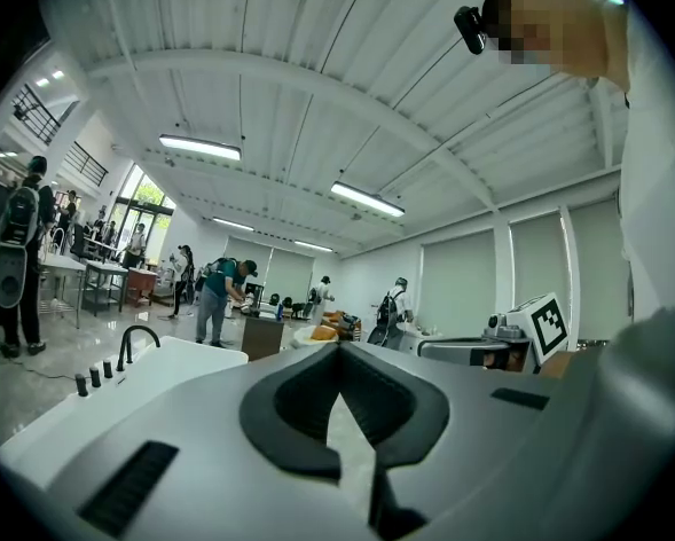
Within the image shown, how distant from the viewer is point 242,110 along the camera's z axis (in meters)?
1.29

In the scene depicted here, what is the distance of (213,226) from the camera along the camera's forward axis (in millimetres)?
4494

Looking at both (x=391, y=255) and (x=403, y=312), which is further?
(x=391, y=255)

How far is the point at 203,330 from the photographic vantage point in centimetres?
211.0

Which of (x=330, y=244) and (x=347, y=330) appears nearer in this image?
(x=347, y=330)

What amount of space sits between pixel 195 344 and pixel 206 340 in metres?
1.47

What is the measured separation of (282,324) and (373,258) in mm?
3323

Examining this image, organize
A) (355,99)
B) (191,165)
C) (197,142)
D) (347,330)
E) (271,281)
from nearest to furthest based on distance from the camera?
(355,99) → (197,142) → (191,165) → (347,330) → (271,281)

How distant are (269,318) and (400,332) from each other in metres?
1.99

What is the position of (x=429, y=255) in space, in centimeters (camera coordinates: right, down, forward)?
(185.0, -29.4, 326.9)

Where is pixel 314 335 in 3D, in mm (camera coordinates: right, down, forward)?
(-465, 1341, 3461)

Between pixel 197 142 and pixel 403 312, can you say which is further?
pixel 403 312

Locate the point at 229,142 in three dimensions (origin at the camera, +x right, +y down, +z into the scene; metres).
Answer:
(-1.473, -1.735, 1.766)

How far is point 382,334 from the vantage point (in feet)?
8.53

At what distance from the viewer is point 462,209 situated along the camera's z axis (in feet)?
7.88

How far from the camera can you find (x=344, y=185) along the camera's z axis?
207.4cm

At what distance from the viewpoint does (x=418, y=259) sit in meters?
3.41

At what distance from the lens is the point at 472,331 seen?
7.441ft

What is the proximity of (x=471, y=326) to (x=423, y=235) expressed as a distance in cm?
194.1

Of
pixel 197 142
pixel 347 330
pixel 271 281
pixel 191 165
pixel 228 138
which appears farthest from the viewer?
pixel 271 281

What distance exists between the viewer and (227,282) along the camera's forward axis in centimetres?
208.7

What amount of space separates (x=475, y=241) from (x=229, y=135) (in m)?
3.99

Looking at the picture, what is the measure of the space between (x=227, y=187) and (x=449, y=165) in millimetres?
3835
